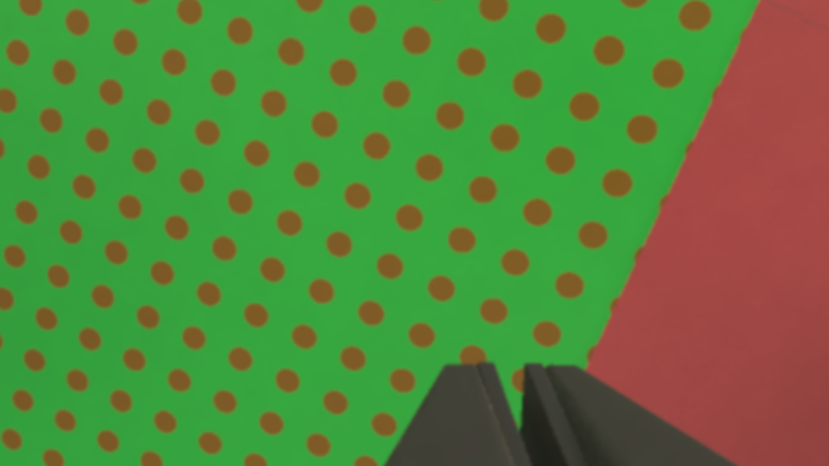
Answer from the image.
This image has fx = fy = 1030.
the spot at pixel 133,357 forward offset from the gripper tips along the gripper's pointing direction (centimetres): 6.7
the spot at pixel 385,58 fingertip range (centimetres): 6.4
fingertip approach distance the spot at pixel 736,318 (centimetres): 4.2
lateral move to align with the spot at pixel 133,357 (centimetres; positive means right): -5.3
